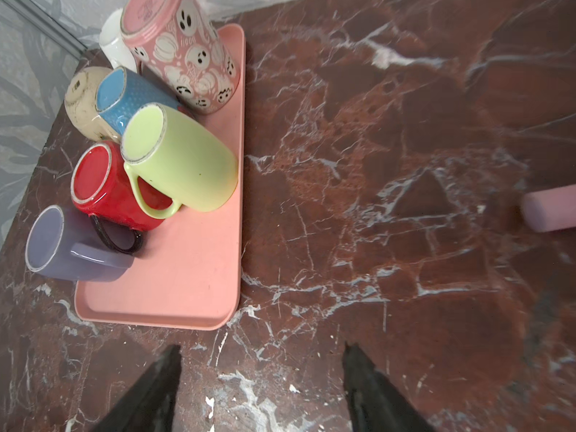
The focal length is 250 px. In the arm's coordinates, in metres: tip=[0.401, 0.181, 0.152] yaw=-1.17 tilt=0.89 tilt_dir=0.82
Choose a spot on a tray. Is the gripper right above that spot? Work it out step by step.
Tray: at (183, 283)
Spot straight below the gripper: (327, 326)
Error right in the picture ≈ -0.162 m
Error up in the picture ≈ 0.040 m
Picture right, in the arm's axes = (cos(yaw), sin(yaw)) = (cos(-1.17), sin(-1.17)) = (0.390, -0.921)
Picture up, in the arm's axes = (-sin(yaw), cos(yaw)) = (0.921, 0.390)
Move = error right · picture right + error up · picture up = -0.162 · (0.390, -0.921) + 0.040 · (0.921, 0.390) = (-0.026, 0.165) m
Goal = tip + move = (0.401, 0.181) + (-0.026, 0.165) = (0.375, 0.346) m
Distance to move = √((-0.026)² + 0.165²) = 0.167 m
Lined up (within 0.02 m)? 0.167 ≥ 0.02, so no
